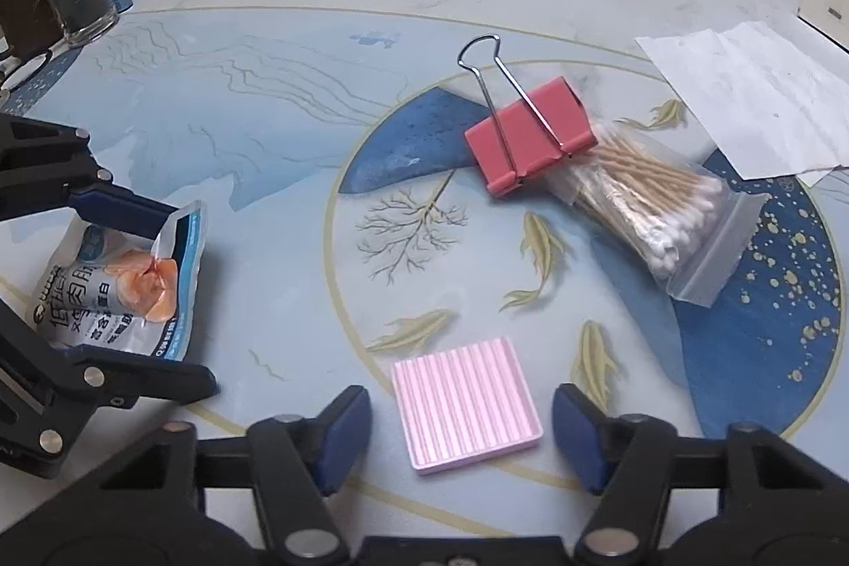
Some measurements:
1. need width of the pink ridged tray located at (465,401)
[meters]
around 0.044 m
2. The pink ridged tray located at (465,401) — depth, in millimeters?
around 166 mm
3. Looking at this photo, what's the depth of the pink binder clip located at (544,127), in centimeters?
around 20.3 cm
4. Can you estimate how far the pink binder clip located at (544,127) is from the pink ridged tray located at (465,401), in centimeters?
around 11.5 cm
